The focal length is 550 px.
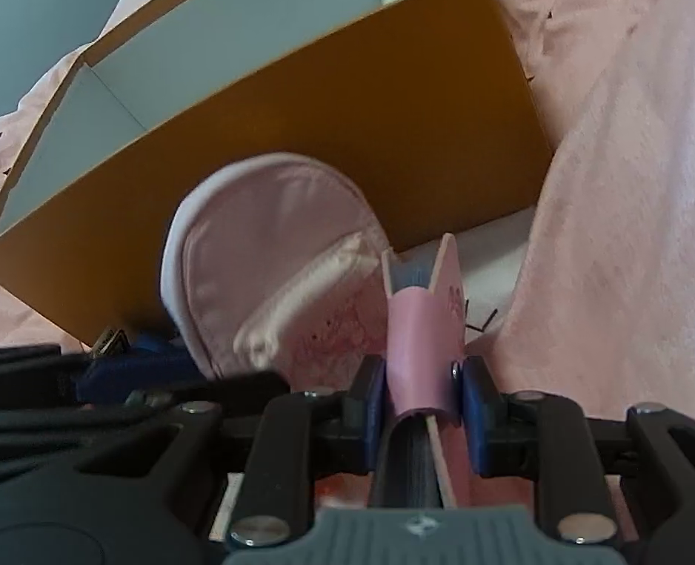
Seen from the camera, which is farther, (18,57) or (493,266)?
(18,57)

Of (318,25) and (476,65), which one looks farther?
(318,25)

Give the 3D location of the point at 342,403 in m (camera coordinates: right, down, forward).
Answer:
(-0.001, 0.024, 0.108)

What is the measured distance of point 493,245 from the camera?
0.786ft

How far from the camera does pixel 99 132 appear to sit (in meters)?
0.40

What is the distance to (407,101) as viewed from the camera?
0.642ft

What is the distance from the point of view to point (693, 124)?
13.0 cm

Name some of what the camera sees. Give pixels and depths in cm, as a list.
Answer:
- pink notebook (424, 325): 14.0 cm

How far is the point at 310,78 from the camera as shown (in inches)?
7.38

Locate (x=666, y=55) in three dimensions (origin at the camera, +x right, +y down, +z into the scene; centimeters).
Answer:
(10.0, -7.2, 14.5)

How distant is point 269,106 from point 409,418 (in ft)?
0.42

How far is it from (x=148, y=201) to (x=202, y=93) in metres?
0.23

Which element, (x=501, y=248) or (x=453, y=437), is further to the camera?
(x=501, y=248)

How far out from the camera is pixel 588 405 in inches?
6.54

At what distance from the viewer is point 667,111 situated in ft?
0.47

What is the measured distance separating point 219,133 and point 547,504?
18.2 cm

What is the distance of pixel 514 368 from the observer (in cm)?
19.2

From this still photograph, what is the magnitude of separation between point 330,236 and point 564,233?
8.2 centimetres
